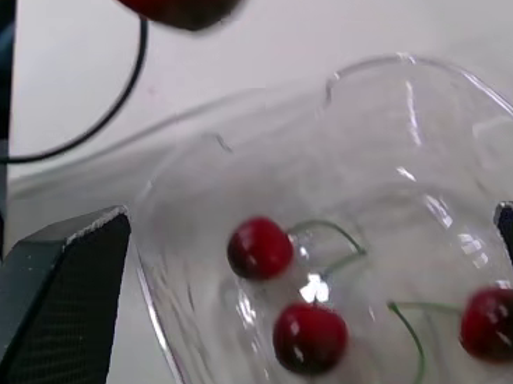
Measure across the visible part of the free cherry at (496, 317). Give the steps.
Actual size ≈ 2.8 cm
Edge pixels: (496, 288), (496, 362)
Apparent size = 362 - 288 = 74 px
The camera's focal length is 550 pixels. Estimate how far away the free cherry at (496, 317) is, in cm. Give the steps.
Distance = focal length · actual size / apparent size = 550 · 2.8 / 74 = 20.8 cm
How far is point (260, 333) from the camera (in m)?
0.250
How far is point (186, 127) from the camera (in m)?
0.343
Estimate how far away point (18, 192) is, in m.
0.349
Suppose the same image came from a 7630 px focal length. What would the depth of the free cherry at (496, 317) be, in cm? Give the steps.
Distance = focal length · actual size / apparent size = 7630 · 2.8 / 74 = 288.7 cm
